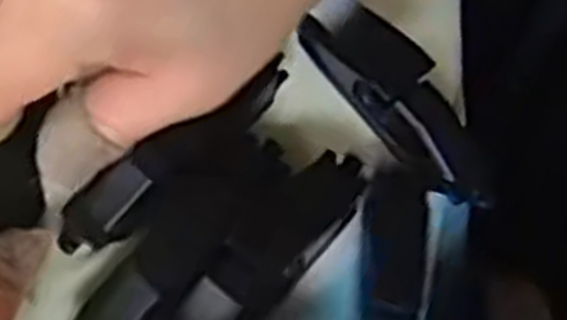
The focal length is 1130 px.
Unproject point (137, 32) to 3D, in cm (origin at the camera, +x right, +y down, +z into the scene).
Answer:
(-3.4, -2.9, 26.2)

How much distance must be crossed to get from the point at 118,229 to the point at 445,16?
0.409 feet

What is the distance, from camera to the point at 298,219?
0.31m

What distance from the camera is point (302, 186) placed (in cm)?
31.5

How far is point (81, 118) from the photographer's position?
29.0 centimetres

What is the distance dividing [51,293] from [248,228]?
5.8cm

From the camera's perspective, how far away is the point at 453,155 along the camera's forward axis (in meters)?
0.32

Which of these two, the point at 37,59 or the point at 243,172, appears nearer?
the point at 37,59

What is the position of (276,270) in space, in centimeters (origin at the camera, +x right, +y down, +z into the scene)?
(-0.2, 3.0, 30.6)

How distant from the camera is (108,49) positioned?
0.26 metres

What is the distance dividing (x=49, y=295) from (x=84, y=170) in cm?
3.9

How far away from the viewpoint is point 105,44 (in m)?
0.26

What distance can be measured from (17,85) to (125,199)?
0.161ft

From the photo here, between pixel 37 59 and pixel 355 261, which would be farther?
pixel 355 261

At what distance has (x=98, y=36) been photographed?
261 millimetres

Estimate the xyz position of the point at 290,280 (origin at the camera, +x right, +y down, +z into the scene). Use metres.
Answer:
(0.002, 0.033, 0.305)

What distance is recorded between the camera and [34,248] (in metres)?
0.30

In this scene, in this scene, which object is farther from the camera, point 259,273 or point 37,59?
point 259,273

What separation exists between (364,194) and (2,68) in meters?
0.11

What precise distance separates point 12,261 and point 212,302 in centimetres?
5.3

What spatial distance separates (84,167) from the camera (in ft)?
0.98
